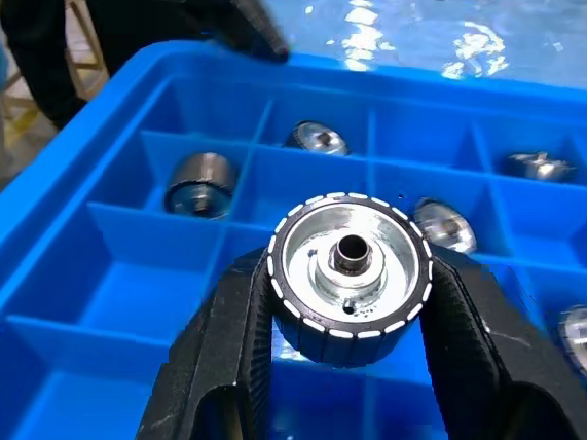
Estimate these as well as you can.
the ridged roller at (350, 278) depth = 80 millimetres.
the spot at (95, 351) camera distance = 118 millimetres.
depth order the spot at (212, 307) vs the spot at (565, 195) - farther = The spot at (565, 195).
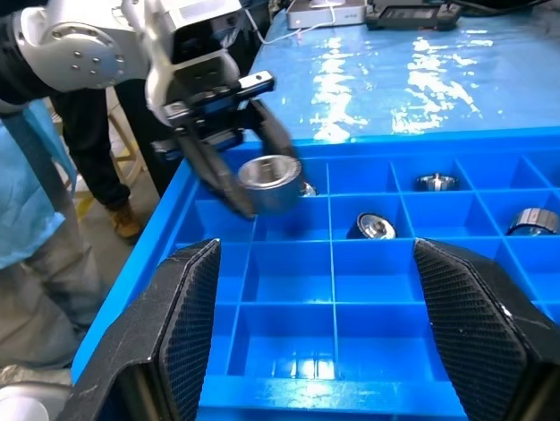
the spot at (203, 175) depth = 218 millimetres.
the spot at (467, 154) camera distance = 290 millimetres.
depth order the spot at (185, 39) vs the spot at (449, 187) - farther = The spot at (449, 187).
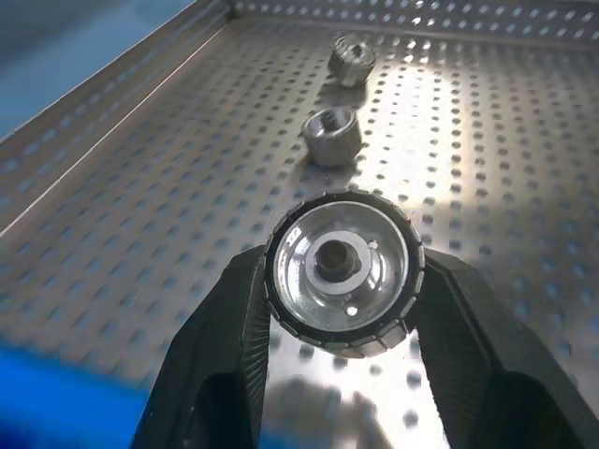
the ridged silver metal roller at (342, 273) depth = 87 millimetres.
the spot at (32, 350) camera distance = 166 millimetres.
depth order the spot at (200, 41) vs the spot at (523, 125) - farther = The spot at (200, 41).
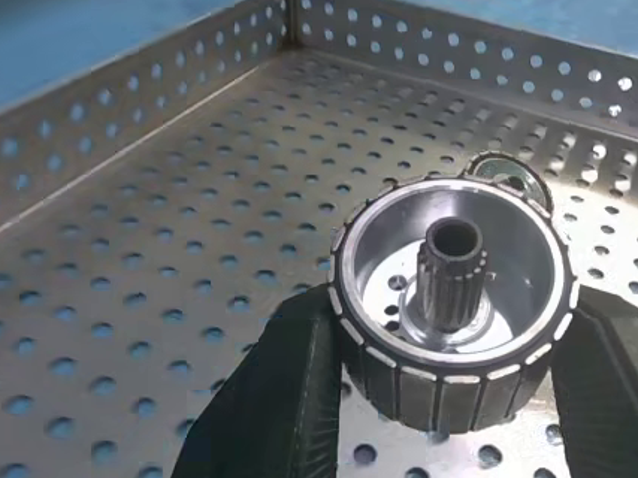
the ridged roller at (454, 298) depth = 84 millimetres.
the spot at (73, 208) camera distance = 230 millimetres.
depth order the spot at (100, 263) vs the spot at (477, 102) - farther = The spot at (477, 102).
